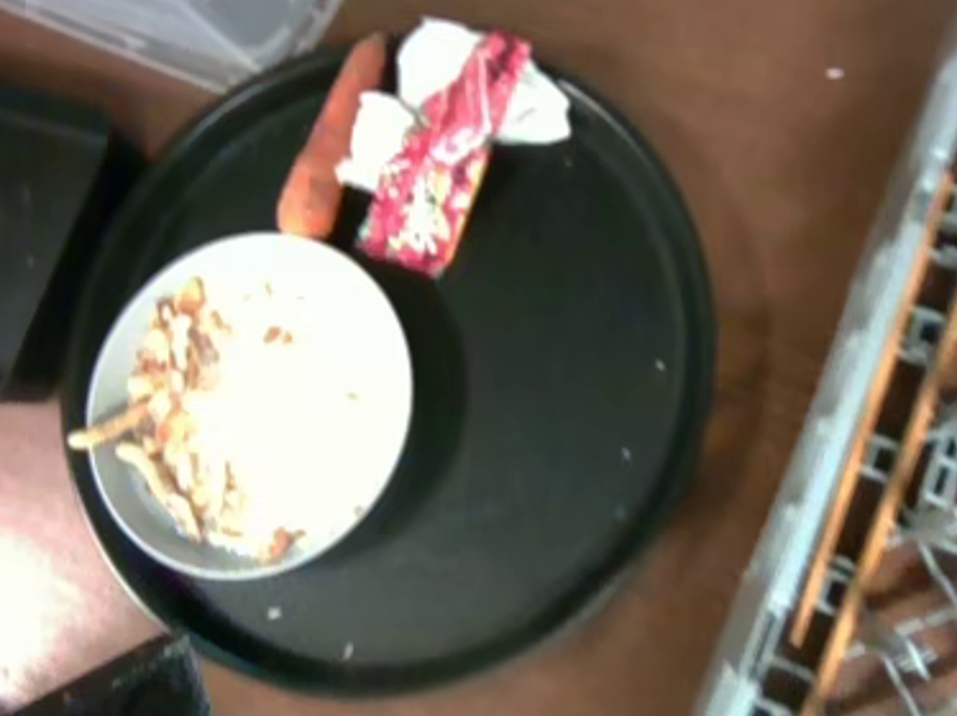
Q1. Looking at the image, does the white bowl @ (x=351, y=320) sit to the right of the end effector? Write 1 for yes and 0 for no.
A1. 0

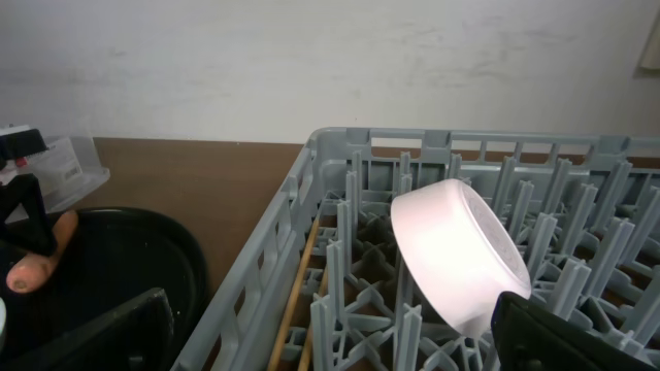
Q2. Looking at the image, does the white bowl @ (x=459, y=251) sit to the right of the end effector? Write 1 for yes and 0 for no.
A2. 1

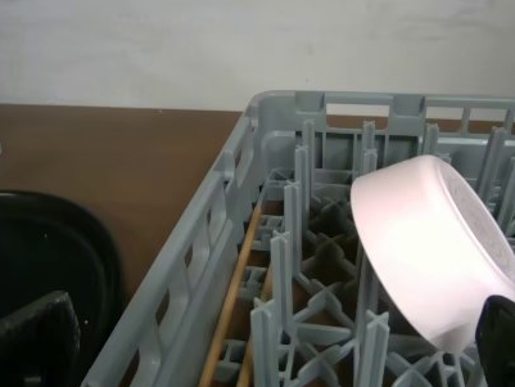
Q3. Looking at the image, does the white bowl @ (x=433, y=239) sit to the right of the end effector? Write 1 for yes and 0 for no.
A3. 1

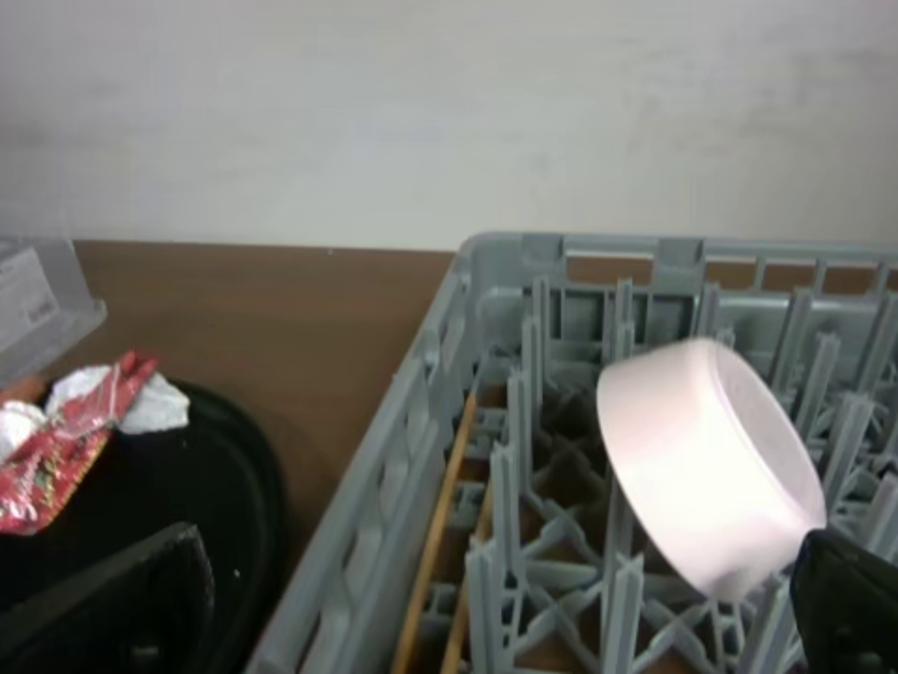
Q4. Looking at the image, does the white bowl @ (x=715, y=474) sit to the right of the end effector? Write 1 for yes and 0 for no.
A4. 1

